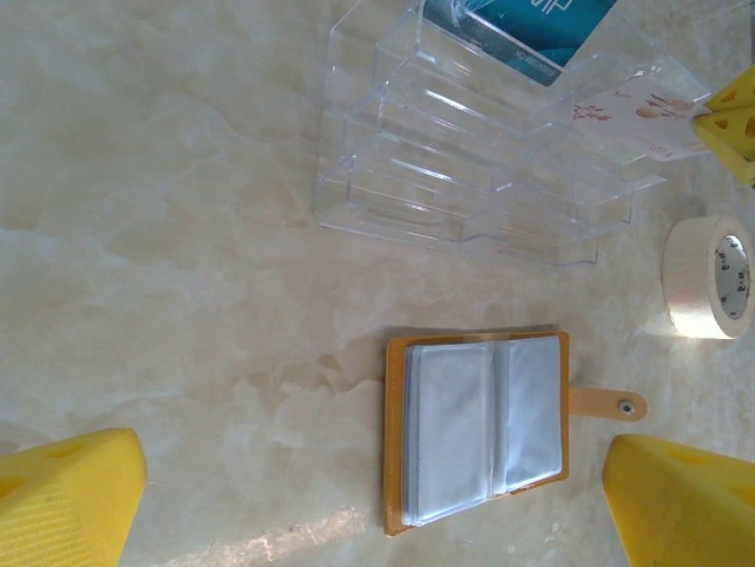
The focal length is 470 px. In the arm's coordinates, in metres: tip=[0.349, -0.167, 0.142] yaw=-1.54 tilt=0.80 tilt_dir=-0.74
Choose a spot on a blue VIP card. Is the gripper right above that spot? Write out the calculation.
Blue VIP card: pixel (533, 36)
Spot straight below the gripper: (199, 387)
Gap right in the picture: about 0.112 m
Gap up in the picture: about 0.154 m
Picture right, in the arm's axes = (cos(yaw), sin(yaw)) = (cos(-1.54), sin(-1.54)) = (0.031, -1.000)
Picture up, in the arm's axes = (-sin(yaw), cos(yaw)) = (1.000, 0.031)
Move = gap right * picture right + gap up * picture up = 0.112 * (0.031, -1.000) + 0.154 * (1.000, 0.031) = (0.157, -0.107) m
New position = tip + move = (0.349, -0.167) + (0.157, -0.107) = (0.506, -0.274) m
Distance to move = sqrt(0.157^2 + (-0.107)^2) = 0.190 m
Lined up (within 0.02 m)? 0.190 >= 0.02, so no
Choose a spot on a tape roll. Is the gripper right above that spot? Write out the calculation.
Tape roll: pixel (706, 262)
Spot straight below the gripper: (199, 387)
Gap right in the picture: about 0.413 m
Gap up in the picture: about 0.083 m
Picture right, in the arm's axes = (cos(yaw), sin(yaw)) = (cos(-1.54), sin(-1.54)) = (0.031, -1.000)
Picture up, in the arm's axes = (-sin(yaw), cos(yaw)) = (1.000, 0.031)
Move = gap right * picture right + gap up * picture up = 0.413 * (0.031, -1.000) + 0.083 * (1.000, 0.031) = (0.096, -0.410) m
New position = tip + move = (0.349, -0.167) + (0.096, -0.410) = (0.445, -0.577) m
Distance to move = sqrt(0.096^2 + (-0.410)^2) = 0.421 m
Lined up (within 0.02 m)? 0.421 >= 0.02, so no
